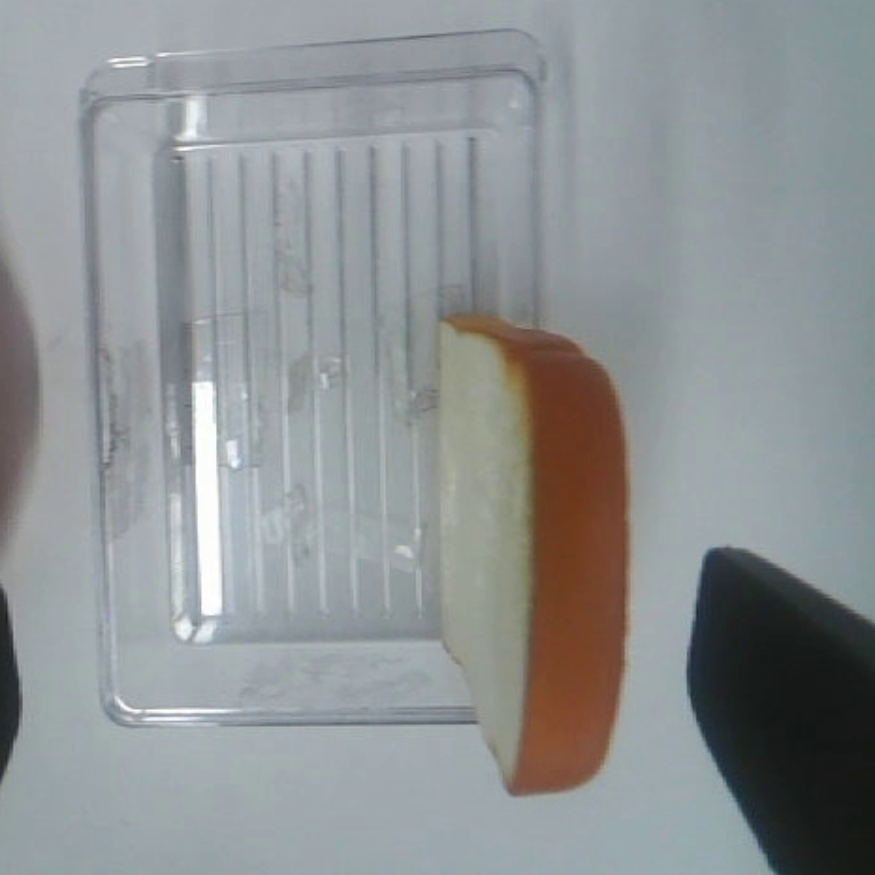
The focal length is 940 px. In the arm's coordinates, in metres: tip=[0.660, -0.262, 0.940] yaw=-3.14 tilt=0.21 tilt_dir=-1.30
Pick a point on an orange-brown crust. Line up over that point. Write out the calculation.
Orange-brown crust: pixel (580, 469)
Going straight down, the gripper lands at: (354, 385)
Offset right in the image ≈ 0.046 m
Offset up in the image ≈ 0.005 m, ignoring height (the point only appears below the landing spot because of the viewpoint)
Image right, in the arm's axes = (cos(yaw), sin(yaw)) = (cos(-3.14), sin(-3.14)) = (-1.000, -0.002)
Image up, in the arm's axes = (-sin(yaw), cos(yaw)) = (0.002, -1.000)
Move = offset right × image right + offset up × image up = 0.046 × (-1.000, -0.002) + 0.005 × (0.002, -1.000) = (-0.046, -0.005) m
Target = tip + move = (0.660, -0.262) + (-0.046, -0.005) = (0.614, -0.267) m
Distance to move = √((-0.046)² + (-0.005)²) = 0.046 m
Lined up already (within 0.02 m)? 0.046 ≥ 0.02, so no
